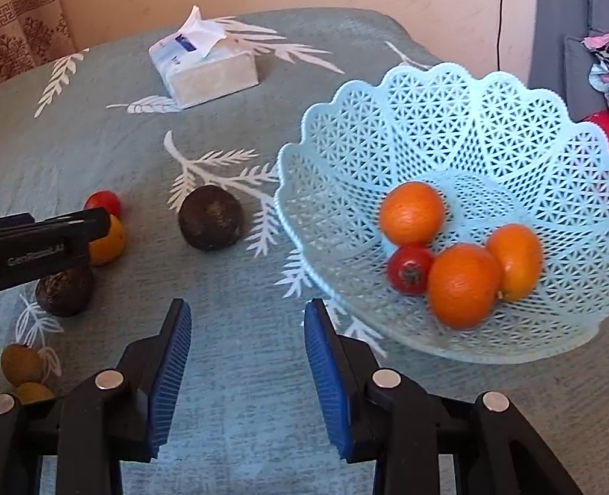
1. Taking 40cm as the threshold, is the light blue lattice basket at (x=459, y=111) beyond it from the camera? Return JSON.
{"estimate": false}
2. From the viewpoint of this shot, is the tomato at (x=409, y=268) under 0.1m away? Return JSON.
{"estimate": false}
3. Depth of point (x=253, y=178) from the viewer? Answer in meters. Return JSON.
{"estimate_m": 0.268}
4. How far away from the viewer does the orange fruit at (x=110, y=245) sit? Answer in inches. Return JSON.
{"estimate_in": 8.3}
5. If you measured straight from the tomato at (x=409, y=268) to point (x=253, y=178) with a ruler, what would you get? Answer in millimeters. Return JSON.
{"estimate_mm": 139}
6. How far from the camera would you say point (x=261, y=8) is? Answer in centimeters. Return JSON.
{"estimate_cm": 96.3}
